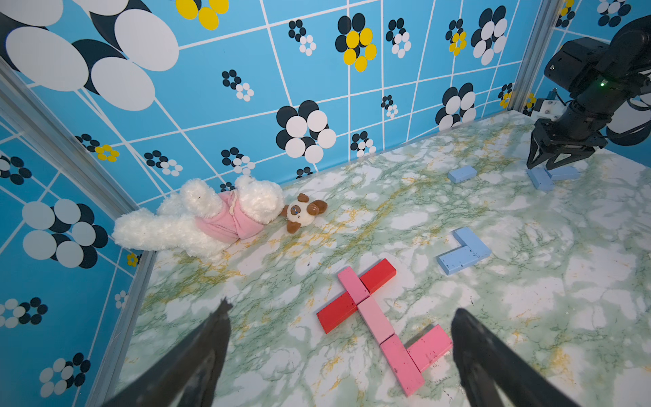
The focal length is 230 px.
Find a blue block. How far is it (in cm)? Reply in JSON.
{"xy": [464, 173], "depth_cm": 56.1}
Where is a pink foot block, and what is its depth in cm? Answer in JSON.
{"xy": [432, 345], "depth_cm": 32.0}
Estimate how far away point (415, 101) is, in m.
0.693
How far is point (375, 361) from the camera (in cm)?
32.6
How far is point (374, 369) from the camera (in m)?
0.320
